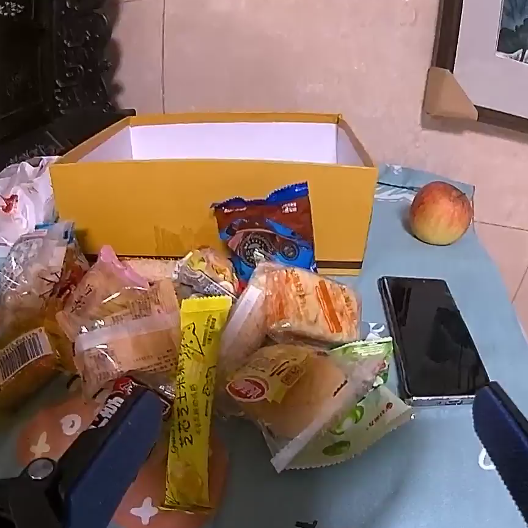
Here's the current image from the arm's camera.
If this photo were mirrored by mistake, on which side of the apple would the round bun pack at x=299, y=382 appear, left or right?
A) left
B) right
B)
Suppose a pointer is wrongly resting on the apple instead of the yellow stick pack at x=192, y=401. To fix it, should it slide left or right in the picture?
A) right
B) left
B)
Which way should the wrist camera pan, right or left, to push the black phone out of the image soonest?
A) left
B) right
A)
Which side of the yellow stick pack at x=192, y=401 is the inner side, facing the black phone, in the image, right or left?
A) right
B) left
A)
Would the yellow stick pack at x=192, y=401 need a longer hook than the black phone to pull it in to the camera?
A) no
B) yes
A)
